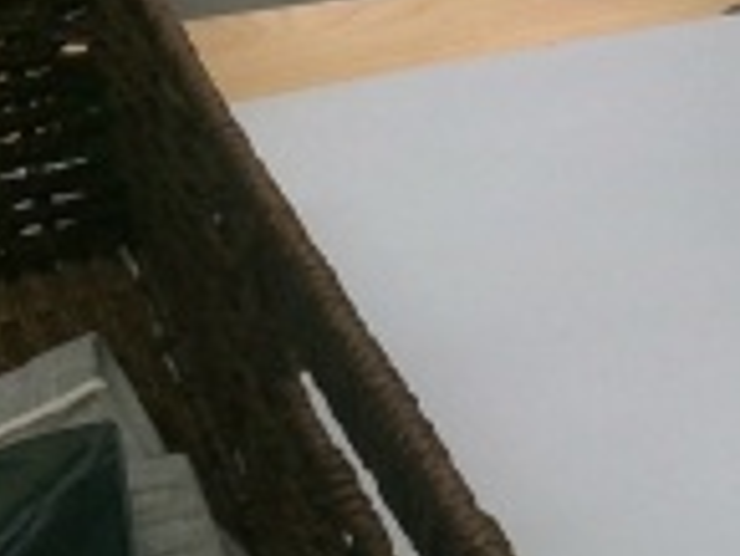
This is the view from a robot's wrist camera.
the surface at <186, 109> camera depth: 26.6 centimeters
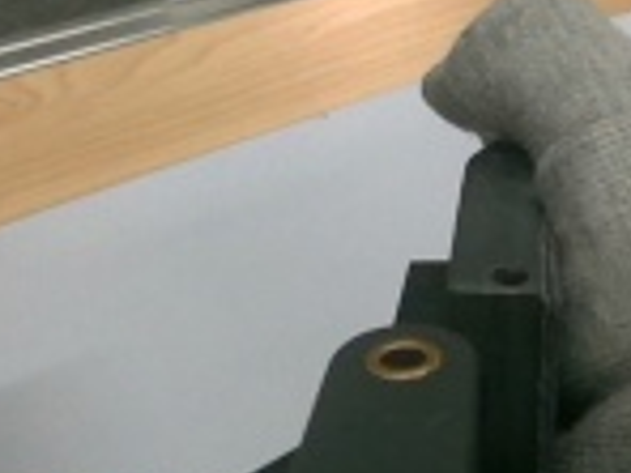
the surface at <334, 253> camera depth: 41.0 centimeters
